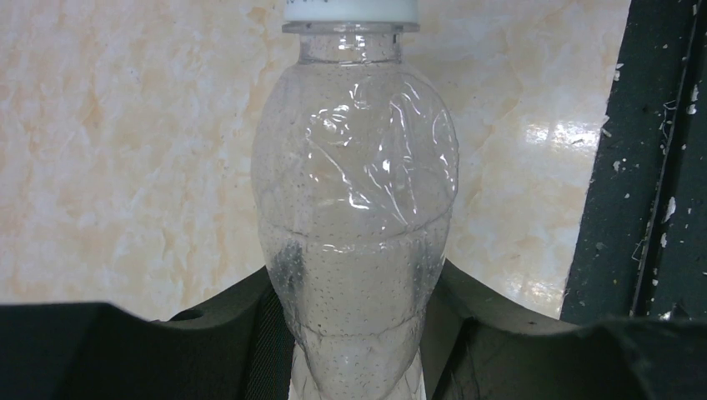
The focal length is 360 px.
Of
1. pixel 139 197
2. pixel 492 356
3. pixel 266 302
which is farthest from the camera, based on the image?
pixel 139 197

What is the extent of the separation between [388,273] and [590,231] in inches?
7.53

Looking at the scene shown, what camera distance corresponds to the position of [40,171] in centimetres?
38.3

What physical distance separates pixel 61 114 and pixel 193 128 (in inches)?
7.32

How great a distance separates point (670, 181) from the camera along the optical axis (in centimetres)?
20.4

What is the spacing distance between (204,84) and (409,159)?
11.99 inches

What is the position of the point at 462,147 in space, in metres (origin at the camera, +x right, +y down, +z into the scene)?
(0.069, -0.036, 0.243)

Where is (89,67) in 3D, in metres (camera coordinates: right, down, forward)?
(-0.287, -0.142, 0.379)

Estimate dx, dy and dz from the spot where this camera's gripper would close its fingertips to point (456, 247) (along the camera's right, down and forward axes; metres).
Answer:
(0.064, 0.012, 0.088)

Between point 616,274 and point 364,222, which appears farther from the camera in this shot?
point 616,274

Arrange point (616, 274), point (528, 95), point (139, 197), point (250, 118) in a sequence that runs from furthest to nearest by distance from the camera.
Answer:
point (139, 197)
point (250, 118)
point (528, 95)
point (616, 274)

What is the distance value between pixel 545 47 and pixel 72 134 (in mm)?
446

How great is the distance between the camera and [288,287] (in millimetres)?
84

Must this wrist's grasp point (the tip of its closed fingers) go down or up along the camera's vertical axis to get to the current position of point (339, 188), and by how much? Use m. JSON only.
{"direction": "up", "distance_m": 0.022}

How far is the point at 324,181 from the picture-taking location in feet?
0.246

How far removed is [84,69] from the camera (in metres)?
0.381

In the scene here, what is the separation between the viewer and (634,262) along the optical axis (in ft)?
0.675

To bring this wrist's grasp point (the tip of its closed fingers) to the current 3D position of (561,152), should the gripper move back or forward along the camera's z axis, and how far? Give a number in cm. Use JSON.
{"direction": "forward", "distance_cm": 7.5}

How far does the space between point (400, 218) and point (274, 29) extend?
0.286 m

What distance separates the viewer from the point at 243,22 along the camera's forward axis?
1.047 feet

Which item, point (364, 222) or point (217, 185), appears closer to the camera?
point (364, 222)

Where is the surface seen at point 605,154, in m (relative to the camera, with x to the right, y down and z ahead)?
(0.152, -0.028, 0.221)

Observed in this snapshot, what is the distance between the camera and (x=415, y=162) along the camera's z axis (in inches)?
3.08

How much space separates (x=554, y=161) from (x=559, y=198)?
0.078ft

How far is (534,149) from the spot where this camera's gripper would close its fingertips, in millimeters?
147

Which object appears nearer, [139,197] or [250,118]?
[250,118]

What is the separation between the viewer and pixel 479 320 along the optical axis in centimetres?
7.2
